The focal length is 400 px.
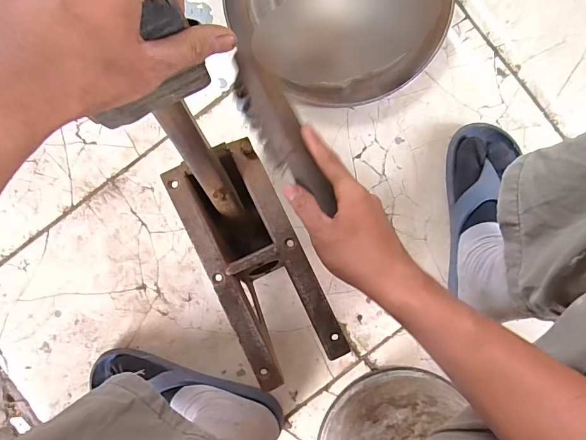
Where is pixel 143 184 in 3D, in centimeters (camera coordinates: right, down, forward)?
(-20.8, -4.9, 54.8)

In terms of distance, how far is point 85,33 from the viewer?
18.4cm

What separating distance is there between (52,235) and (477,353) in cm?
53.8

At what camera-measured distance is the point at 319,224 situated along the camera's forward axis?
1.071 ft

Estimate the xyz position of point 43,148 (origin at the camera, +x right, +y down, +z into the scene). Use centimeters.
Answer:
(-34.3, -9.9, 54.1)

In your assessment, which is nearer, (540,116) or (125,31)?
(125,31)

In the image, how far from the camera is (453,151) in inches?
20.60

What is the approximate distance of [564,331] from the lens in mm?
278

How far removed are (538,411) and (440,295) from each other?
87 mm

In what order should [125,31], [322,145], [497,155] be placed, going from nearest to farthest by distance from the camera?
[125,31] → [322,145] → [497,155]

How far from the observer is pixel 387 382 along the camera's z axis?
52.9 cm

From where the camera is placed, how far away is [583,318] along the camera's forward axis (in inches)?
10.55

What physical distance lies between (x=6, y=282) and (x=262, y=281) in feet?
1.175

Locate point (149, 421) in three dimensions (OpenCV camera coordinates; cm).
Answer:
(-12.9, 18.2, 35.7)

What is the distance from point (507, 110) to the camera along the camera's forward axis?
1.808 ft

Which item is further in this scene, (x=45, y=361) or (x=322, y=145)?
(x=45, y=361)

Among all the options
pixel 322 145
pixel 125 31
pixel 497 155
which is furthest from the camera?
pixel 497 155

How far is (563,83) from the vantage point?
547 mm

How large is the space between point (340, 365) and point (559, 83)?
19.04 inches

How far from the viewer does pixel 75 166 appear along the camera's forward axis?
1.783ft

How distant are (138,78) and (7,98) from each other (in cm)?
6.4

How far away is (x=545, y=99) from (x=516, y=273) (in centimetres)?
29.4

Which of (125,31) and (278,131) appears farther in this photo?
(278,131)
